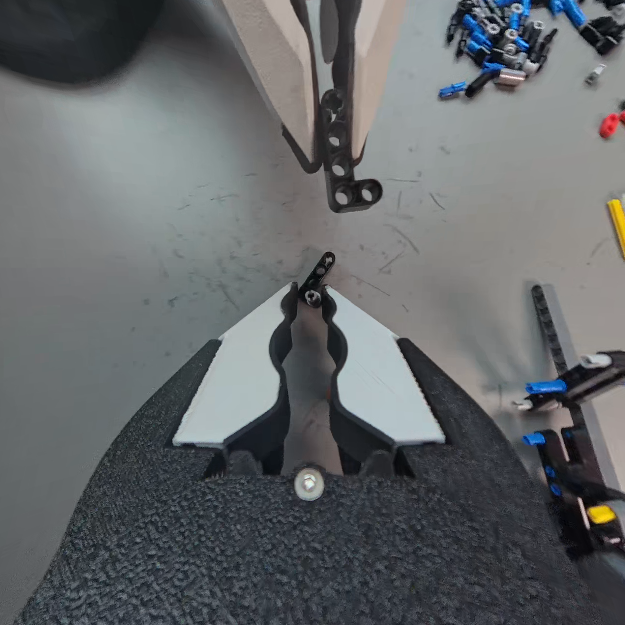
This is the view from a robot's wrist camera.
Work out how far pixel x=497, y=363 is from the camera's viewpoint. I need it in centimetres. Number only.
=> 16
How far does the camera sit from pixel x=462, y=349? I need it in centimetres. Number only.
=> 16
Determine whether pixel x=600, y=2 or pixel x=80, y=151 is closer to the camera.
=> pixel x=80, y=151
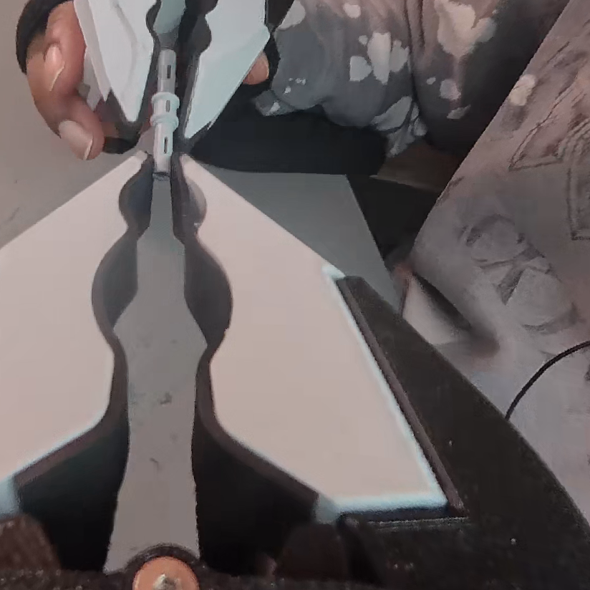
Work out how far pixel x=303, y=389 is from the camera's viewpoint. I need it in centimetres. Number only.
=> 8
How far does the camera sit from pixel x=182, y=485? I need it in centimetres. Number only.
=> 22
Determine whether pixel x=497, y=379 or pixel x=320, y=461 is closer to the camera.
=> pixel x=320, y=461
